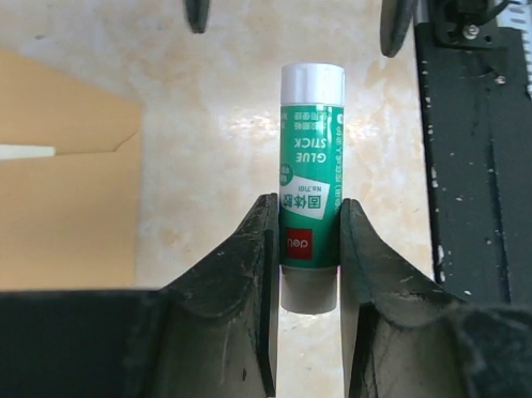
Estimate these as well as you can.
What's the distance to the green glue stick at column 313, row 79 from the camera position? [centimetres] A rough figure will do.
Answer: 13 cm
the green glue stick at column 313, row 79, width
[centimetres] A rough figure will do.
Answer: 2 cm
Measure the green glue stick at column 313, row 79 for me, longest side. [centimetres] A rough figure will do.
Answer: 7 cm
